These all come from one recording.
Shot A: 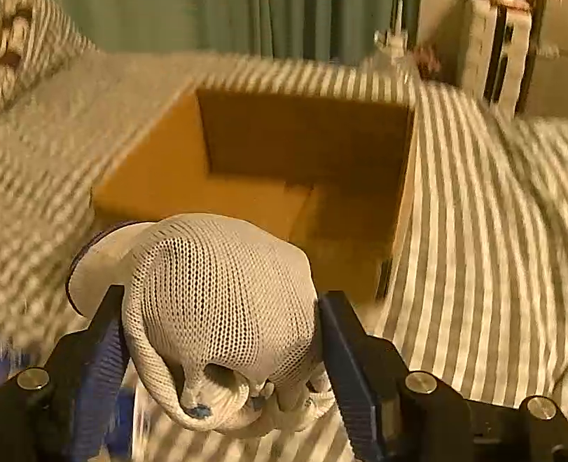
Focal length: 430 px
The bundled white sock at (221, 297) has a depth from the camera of 104 mm.
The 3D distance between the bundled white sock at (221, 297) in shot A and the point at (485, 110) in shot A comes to 619 mm.
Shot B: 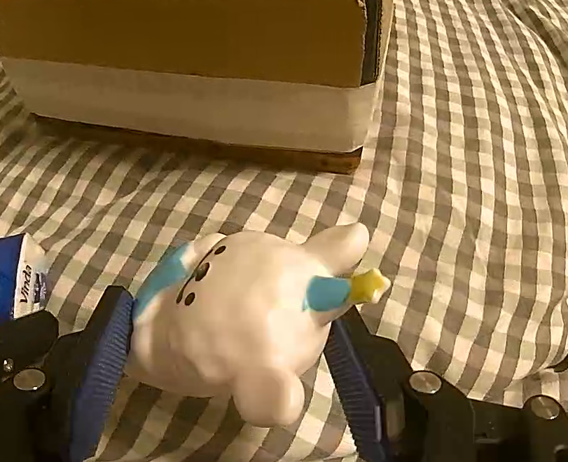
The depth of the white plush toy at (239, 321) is 92 mm.
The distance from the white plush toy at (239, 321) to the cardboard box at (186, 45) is 130 mm.
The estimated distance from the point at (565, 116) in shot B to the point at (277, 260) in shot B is 290 mm.
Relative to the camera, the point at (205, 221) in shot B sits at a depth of 199 mm.
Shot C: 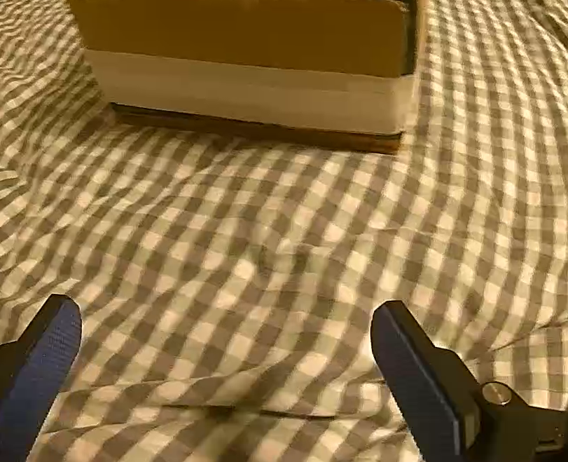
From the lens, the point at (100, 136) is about 297 mm away.
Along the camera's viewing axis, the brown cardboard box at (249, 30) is 210 mm out.
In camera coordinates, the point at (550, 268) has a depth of 213 mm.
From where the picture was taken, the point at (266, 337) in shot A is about 105 mm away.
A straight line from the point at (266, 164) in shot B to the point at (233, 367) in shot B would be 150 mm long.
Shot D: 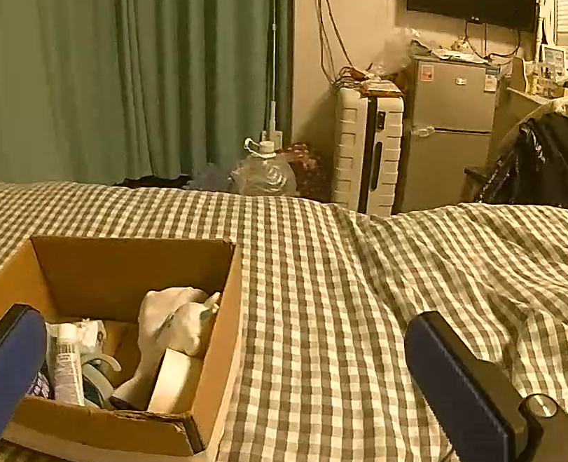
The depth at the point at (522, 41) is 1894 mm.
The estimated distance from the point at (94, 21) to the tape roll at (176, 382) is 2004 mm.
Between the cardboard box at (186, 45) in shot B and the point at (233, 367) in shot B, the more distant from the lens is the cardboard box at (186, 45) in shot B.
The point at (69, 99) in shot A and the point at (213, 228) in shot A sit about 640 mm from each other.
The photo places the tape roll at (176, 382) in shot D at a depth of 272 mm.
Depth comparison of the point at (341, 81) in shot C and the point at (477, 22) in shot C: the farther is the point at (477, 22) in shot C.
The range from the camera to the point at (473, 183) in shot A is 464 mm.
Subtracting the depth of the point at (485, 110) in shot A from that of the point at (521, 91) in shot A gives 1021 mm.
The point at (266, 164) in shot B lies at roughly 225 mm from the camera.
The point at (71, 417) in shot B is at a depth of 65 mm.
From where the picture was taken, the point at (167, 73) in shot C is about 250 mm away.
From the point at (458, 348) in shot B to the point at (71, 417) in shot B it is 160 mm.
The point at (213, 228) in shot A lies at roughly 117 mm from the camera.
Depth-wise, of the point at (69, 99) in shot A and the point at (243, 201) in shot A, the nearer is the point at (243, 201) in shot A.
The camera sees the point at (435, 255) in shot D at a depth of 537 mm.
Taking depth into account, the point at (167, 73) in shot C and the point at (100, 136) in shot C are 86 mm apart.
